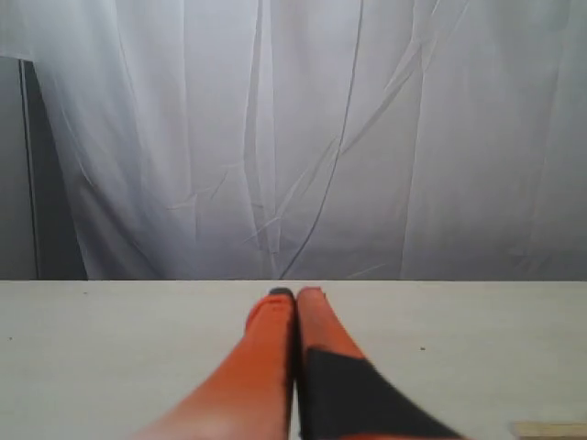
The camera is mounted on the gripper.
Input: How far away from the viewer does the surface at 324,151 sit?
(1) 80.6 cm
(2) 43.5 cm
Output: (1) 80.6 cm
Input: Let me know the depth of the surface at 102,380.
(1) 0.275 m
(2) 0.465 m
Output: (2) 0.465 m
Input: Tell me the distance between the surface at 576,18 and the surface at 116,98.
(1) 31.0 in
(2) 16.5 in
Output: (1) 31.0 in
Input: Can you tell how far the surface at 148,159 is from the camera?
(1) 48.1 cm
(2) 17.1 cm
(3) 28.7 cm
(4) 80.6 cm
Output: (4) 80.6 cm
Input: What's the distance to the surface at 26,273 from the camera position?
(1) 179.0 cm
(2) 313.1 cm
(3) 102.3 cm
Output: (3) 102.3 cm
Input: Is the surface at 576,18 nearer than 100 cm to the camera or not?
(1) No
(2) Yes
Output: (2) Yes
